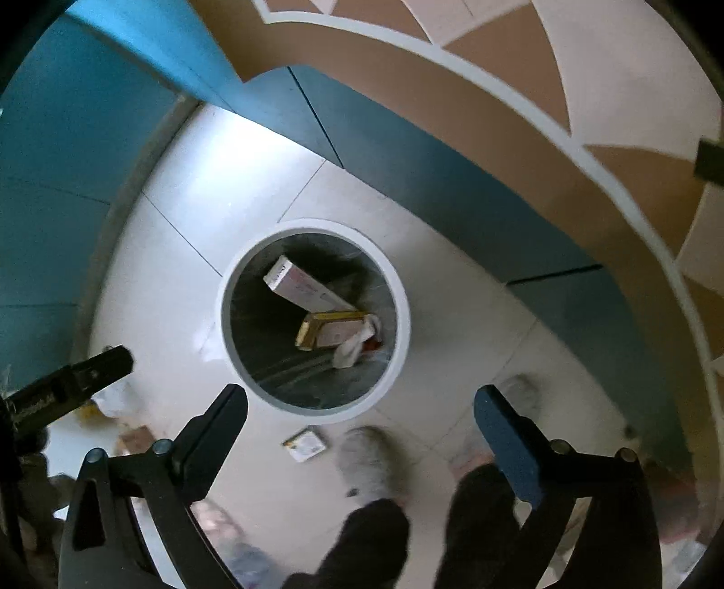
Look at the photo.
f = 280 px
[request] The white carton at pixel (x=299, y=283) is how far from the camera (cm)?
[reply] Estimated at 35.0 cm.
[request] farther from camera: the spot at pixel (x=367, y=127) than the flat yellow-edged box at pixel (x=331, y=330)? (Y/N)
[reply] N.
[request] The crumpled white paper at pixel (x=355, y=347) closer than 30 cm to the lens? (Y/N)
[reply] N.
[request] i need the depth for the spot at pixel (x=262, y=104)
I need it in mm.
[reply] Roughly 341 mm from the viewpoint.
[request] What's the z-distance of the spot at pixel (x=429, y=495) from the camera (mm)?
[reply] It's roughly 538 mm from the lens.
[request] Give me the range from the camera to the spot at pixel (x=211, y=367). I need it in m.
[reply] 0.619 m from the camera.
